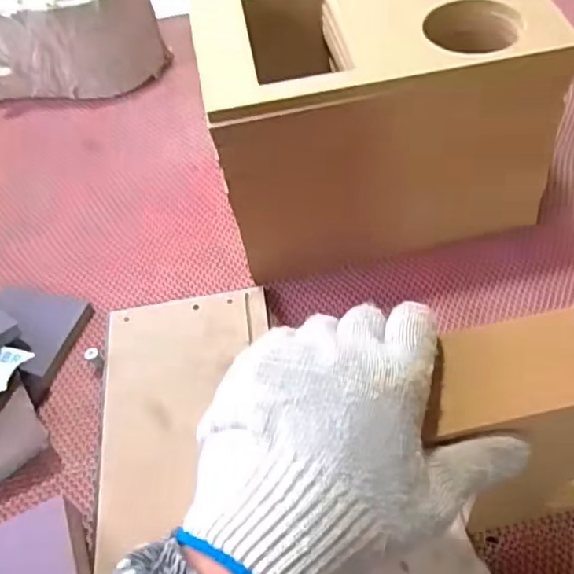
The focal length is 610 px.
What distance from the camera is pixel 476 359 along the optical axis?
290 mm

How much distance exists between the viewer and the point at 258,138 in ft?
1.571

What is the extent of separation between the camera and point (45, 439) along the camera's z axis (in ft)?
1.642

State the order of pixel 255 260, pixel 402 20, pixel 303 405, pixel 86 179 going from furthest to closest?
pixel 86 179 → pixel 255 260 → pixel 402 20 → pixel 303 405

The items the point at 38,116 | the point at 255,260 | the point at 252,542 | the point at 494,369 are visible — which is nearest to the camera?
the point at 252,542

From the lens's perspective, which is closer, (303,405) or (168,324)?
(303,405)

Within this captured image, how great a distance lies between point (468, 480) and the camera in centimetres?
26.0

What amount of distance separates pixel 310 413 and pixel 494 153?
1.196ft

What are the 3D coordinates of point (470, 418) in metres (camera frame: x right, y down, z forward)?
(0.085, 0.061, 0.272)

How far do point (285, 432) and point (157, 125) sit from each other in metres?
0.584

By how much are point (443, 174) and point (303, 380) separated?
1.104 feet

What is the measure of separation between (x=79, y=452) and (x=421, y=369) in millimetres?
358

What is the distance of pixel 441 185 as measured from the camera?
542mm

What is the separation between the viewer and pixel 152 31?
814 mm

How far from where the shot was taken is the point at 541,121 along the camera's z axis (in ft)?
1.650

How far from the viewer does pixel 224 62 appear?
0.500 m

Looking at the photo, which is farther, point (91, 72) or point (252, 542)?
point (91, 72)

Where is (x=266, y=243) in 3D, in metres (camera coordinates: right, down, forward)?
(-0.016, -0.037, 0.550)

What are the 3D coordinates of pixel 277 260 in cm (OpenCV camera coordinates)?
(-0.7, -2.2, 56.4)

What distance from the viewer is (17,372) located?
53.4 cm

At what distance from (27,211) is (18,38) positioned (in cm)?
20.5

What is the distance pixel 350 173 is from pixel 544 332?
27.2cm

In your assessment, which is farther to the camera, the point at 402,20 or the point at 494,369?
the point at 402,20
